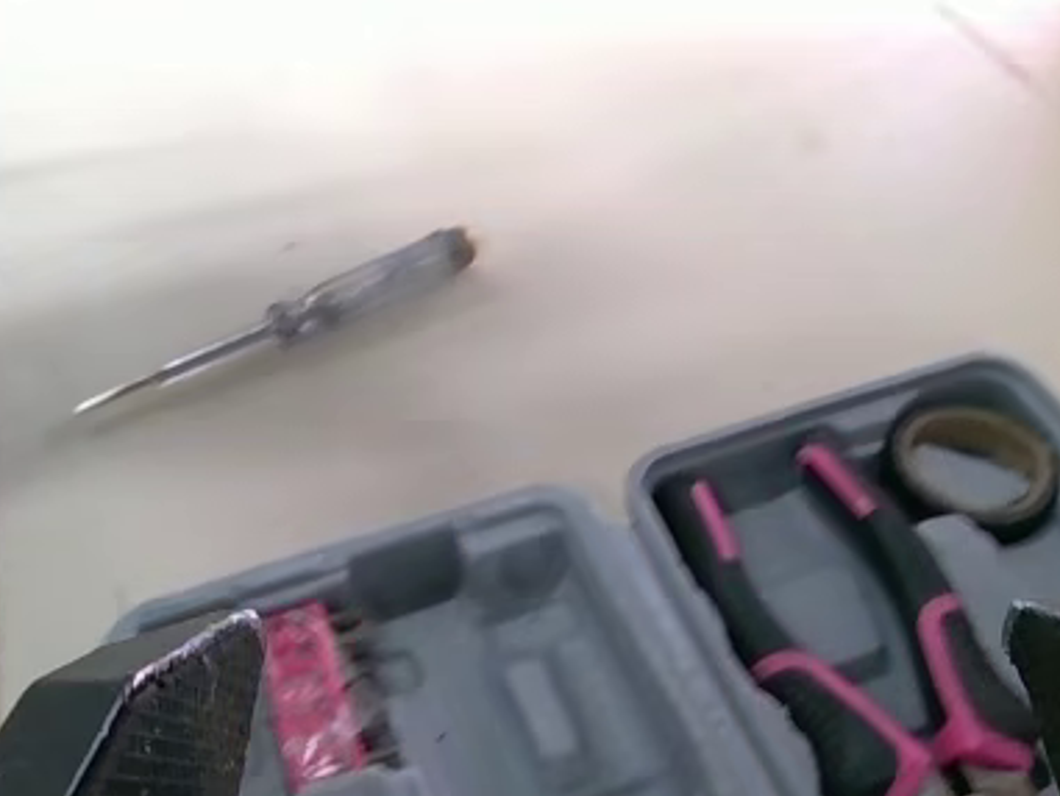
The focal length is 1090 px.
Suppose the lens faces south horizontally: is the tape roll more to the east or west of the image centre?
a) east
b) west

b) west

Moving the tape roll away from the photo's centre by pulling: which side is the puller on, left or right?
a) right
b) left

a) right

